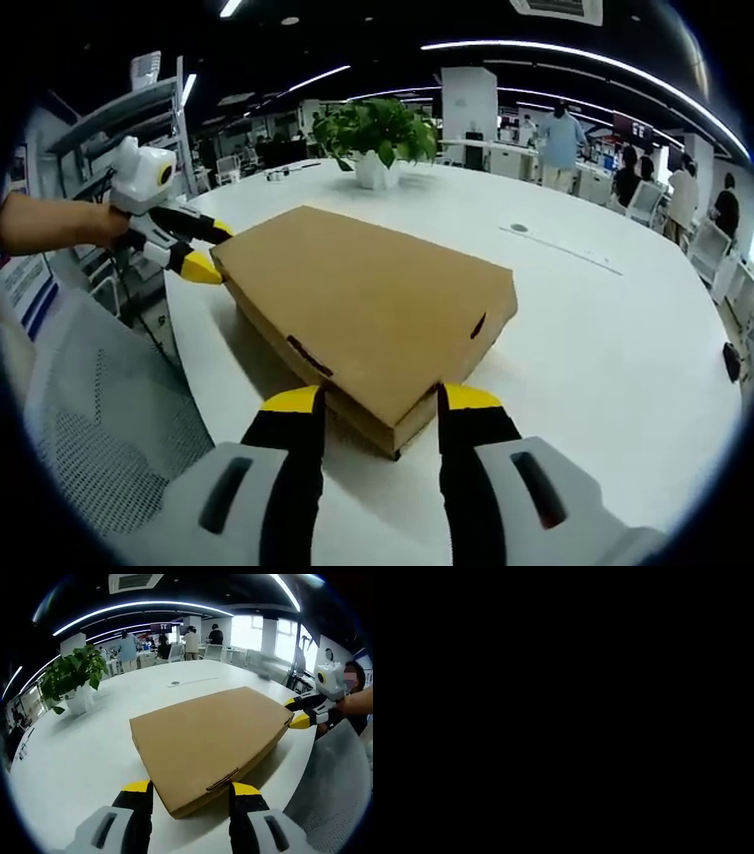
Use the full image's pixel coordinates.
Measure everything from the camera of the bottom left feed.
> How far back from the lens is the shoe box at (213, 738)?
14.3 centimeters.
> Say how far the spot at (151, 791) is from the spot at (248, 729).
14.0 centimeters.
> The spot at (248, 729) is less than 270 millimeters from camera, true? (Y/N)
Y.
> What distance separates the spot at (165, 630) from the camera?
242.4 centimeters.
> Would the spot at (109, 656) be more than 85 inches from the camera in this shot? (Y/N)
Y.
